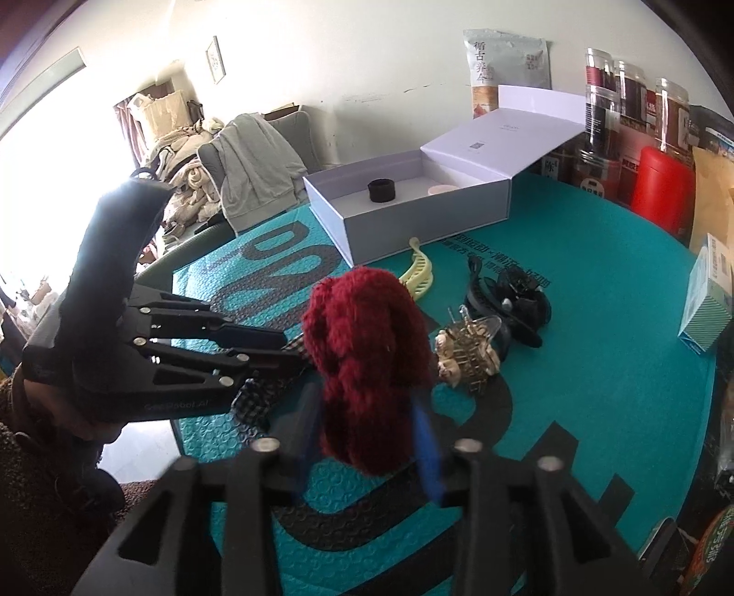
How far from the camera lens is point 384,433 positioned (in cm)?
11.6

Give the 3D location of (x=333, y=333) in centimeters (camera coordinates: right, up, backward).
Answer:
(-1.3, -0.8, -12.3)

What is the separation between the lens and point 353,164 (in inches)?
17.03

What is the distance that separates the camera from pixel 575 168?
0.294 metres

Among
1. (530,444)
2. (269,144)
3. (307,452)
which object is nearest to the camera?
(307,452)

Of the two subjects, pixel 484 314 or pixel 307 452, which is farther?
pixel 484 314

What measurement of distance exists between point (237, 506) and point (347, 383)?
7.5cm

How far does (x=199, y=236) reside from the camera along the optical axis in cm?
90.7

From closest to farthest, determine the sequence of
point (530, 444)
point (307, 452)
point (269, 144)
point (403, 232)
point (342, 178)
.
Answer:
point (307, 452) < point (530, 444) < point (403, 232) < point (342, 178) < point (269, 144)

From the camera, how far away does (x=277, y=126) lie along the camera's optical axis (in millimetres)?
878

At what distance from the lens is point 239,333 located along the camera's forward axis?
0.196m

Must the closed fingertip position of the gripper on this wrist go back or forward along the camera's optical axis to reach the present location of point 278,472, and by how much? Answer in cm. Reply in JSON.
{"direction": "back", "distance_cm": 6.2}

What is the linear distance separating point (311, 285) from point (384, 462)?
0.684 ft

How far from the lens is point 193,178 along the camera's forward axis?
5.306 ft

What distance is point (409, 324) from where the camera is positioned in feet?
0.437

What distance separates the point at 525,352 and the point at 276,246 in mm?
333

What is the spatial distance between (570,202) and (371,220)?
0.312 meters

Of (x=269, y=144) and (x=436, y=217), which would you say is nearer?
(x=436, y=217)

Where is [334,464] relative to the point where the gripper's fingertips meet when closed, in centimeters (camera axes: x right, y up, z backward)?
(-2.0, -5.4, -2.5)

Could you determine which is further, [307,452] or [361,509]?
[361,509]

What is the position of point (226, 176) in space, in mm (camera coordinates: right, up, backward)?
(-484, 490, -813)

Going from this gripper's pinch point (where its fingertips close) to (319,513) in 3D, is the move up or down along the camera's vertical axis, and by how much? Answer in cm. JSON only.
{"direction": "down", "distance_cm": 7.8}

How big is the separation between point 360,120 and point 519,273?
92.0 centimetres

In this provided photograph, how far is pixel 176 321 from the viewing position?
16.6 centimetres

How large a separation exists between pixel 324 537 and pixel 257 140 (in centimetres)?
111.7

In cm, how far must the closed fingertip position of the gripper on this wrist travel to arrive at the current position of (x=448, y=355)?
7.3

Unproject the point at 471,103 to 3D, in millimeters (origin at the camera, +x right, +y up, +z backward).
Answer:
(266, 528, -514)
